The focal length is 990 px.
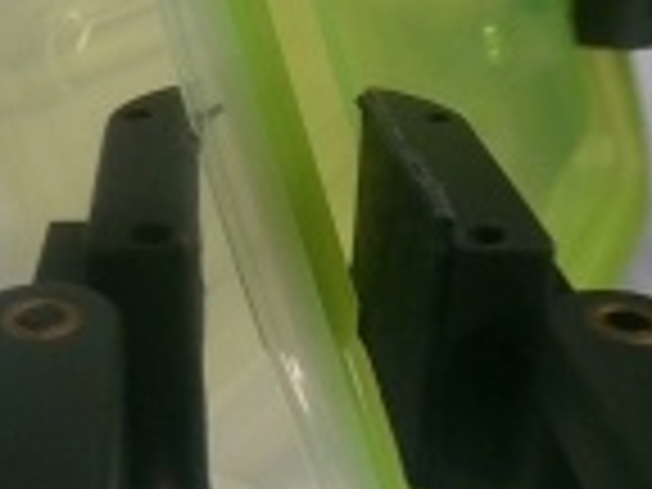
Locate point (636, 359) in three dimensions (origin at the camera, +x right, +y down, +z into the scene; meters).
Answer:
(0.022, 0.008, 0.074)

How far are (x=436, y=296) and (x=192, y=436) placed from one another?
0.077 feet

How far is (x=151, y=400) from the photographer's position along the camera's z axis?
0.260ft

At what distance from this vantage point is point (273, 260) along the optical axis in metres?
0.104

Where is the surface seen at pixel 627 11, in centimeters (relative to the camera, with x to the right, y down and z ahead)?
(6.2, -4.8, 21.0)

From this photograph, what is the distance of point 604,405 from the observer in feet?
0.226

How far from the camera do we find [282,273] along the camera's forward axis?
0.104 meters

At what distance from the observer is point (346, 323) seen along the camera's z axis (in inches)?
4.16

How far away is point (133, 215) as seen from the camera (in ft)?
0.276

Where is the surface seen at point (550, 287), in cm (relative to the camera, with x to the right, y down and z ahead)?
(1.8, 0.3, 8.4)

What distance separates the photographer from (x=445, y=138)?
10.3cm

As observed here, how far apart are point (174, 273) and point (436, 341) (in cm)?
2.3

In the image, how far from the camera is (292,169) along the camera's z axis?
102 millimetres

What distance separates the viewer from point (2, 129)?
13.0cm
